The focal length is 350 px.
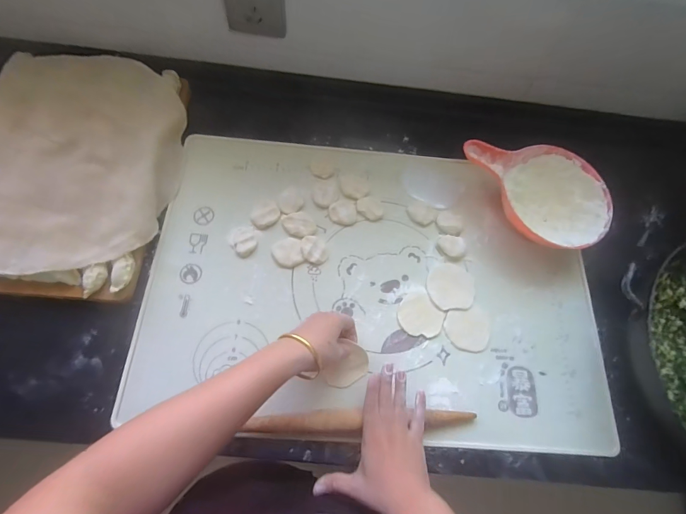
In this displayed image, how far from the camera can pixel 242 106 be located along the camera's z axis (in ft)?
2.132

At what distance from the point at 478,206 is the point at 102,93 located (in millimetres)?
631

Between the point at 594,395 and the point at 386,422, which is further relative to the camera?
the point at 594,395

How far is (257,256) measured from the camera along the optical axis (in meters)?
0.521

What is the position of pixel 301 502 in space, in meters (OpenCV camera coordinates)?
(-0.045, 0.270, 0.388)

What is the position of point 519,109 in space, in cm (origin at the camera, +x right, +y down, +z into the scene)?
(30.4, -25.4, 60.9)

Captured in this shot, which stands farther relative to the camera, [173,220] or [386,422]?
[173,220]

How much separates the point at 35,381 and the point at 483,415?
22.68 inches

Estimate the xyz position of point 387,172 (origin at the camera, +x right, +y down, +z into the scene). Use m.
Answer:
(0.075, -0.142, 0.593)

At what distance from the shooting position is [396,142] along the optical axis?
621mm

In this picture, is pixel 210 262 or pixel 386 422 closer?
pixel 386 422

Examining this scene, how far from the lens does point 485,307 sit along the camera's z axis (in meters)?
0.513

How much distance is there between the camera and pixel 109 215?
0.490m

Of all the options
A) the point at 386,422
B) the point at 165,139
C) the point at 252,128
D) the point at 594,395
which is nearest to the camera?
the point at 386,422

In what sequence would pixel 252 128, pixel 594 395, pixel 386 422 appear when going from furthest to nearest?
pixel 252 128 → pixel 594 395 → pixel 386 422

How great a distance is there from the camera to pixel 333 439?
421 millimetres

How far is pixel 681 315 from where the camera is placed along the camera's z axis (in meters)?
0.511

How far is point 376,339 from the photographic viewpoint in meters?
0.489

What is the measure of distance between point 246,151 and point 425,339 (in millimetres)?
414

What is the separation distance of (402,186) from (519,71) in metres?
0.268

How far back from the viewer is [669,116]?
0.559 meters

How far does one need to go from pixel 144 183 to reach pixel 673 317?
788 mm

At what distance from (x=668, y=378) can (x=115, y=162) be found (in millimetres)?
846
